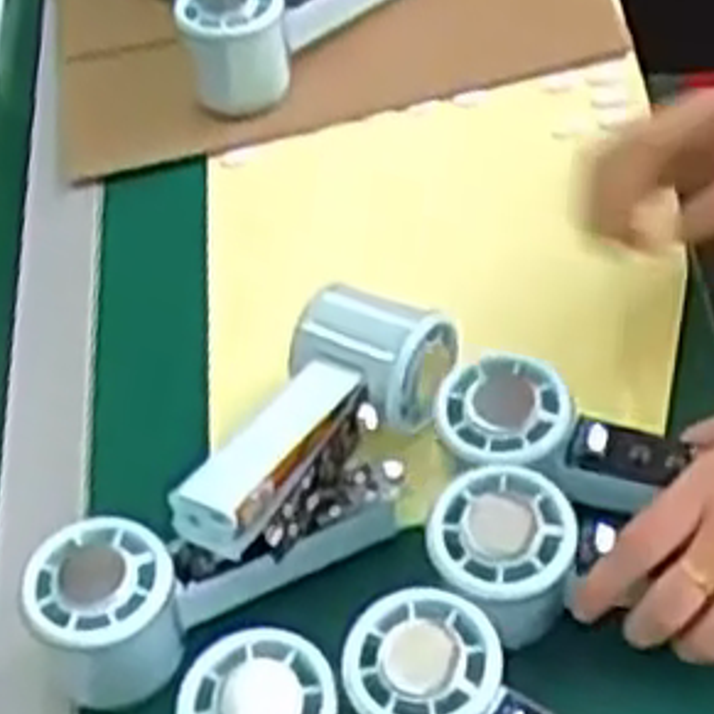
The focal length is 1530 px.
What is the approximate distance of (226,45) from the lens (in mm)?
815

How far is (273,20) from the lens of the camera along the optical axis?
2.606 feet

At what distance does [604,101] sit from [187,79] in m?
0.226

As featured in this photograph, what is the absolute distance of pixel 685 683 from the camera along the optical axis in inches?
23.49

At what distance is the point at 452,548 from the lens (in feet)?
1.947

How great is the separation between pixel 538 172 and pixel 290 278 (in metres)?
0.188

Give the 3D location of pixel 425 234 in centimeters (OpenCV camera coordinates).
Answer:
(4.1, -7.3, 90.7)

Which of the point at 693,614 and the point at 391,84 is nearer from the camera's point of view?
the point at 693,614

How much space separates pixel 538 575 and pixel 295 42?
0.368 metres

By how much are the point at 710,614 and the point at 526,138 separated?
13.16 inches

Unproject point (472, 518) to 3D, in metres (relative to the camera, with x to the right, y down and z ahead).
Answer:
(0.045, 0.063, 0.594)

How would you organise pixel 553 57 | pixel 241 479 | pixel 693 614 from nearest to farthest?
pixel 693 614 → pixel 241 479 → pixel 553 57

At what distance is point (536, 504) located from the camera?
59.6 centimetres

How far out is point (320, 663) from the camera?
0.571m

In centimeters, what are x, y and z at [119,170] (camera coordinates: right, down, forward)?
(-12.5, -9.9, 82.0)

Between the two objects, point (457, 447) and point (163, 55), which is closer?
point (457, 447)

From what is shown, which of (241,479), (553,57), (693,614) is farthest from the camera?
(553,57)

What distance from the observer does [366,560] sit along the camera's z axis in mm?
653

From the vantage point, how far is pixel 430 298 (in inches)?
37.52

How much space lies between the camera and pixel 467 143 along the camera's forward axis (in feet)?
2.744

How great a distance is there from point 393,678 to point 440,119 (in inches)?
14.24

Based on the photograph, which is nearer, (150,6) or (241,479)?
(241,479)
